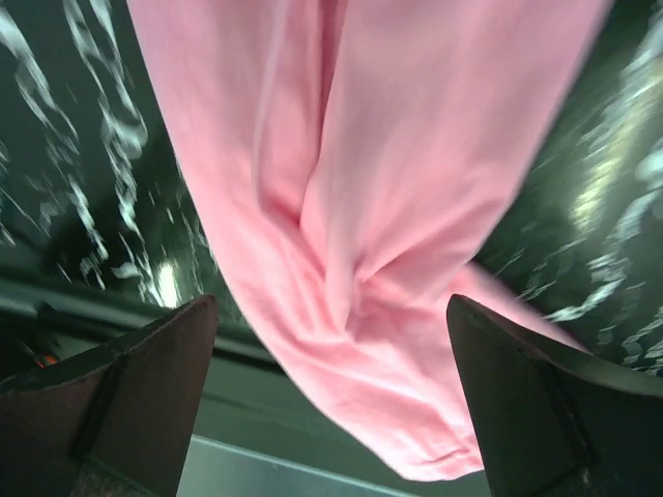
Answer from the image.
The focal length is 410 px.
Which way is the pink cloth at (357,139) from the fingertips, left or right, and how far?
Right: 1.3 centimetres
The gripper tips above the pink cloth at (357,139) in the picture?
No
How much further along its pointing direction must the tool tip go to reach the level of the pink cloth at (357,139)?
9.6 centimetres
